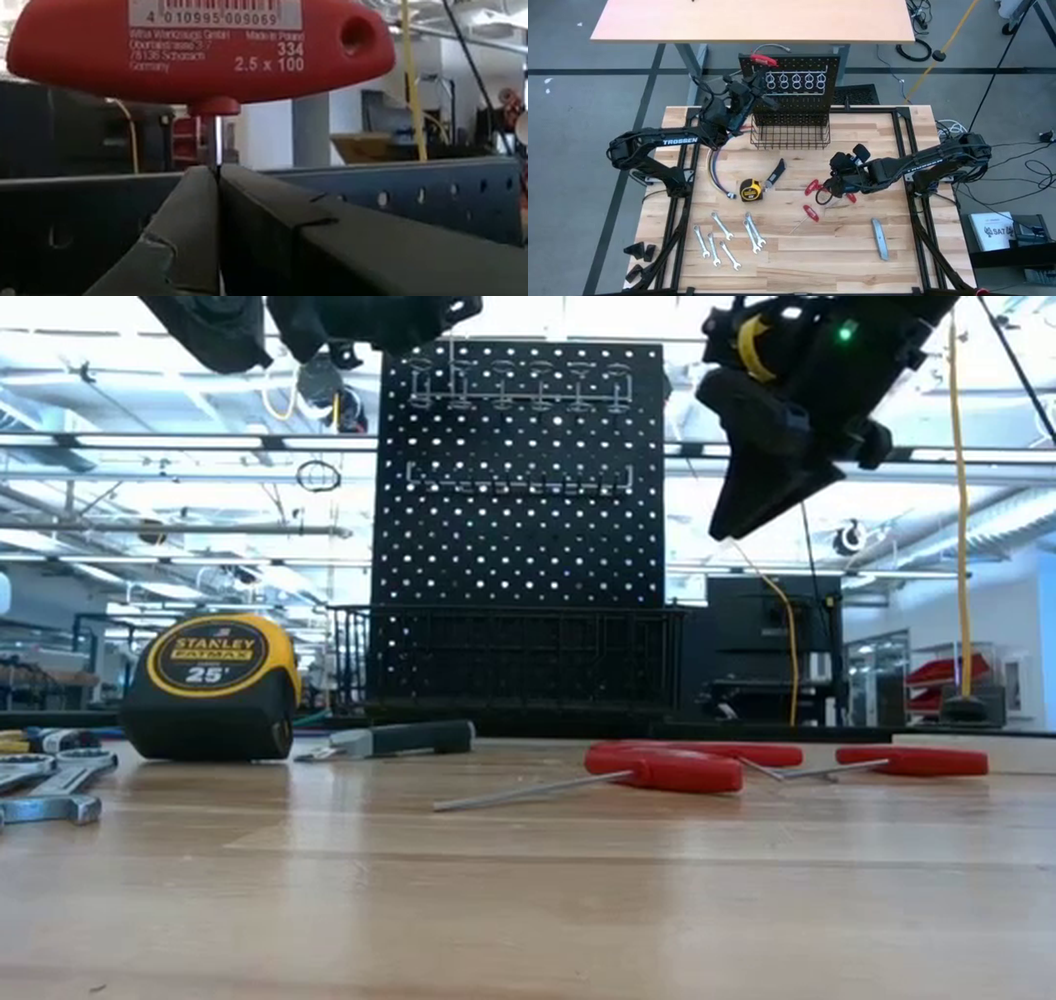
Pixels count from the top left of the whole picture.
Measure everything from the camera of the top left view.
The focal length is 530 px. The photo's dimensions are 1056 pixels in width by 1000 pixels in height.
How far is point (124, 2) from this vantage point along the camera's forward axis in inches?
3.90

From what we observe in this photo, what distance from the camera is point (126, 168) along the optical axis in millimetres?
2636

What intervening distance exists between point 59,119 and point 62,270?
2.628 m

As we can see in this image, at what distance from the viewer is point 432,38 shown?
590.0 centimetres

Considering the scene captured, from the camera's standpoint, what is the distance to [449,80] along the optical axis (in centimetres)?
588.4

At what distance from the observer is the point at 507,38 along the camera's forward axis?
5.815m

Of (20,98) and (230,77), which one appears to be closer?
(230,77)

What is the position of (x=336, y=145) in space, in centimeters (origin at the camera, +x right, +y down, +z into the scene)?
(33.9, -1.6, 268.1)

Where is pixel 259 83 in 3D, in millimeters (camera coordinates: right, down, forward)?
(-1, -13, 108)

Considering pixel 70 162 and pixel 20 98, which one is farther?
pixel 20 98

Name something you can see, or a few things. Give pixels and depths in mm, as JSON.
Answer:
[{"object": "red T-handle key", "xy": [199, 44], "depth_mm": 103}]

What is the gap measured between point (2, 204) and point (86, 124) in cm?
260.5

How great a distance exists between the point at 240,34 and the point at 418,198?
5.50 inches

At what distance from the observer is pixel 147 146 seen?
266.2 centimetres

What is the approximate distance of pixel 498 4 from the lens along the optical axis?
551.7 centimetres

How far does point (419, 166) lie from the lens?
22.7 centimetres

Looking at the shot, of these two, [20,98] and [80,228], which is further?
[20,98]

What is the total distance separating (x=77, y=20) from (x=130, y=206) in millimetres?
54
